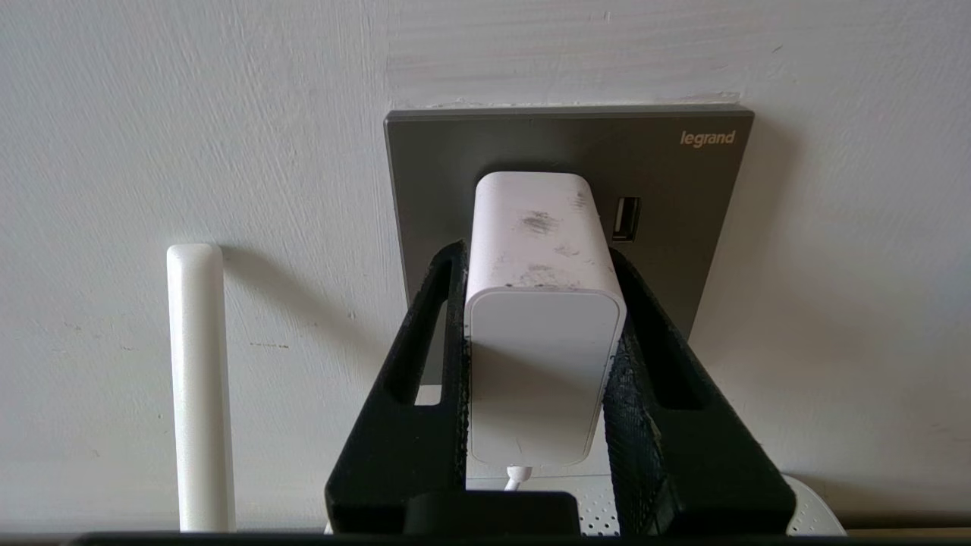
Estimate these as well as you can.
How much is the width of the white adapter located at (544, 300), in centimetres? About 3cm.
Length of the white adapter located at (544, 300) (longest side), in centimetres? It's about 7cm long.
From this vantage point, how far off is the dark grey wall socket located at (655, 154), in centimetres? I'd say 12cm.
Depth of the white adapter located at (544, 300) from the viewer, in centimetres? 9cm or so.
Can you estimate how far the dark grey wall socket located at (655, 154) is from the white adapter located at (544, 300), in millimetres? Roughly 54mm in a straight line.
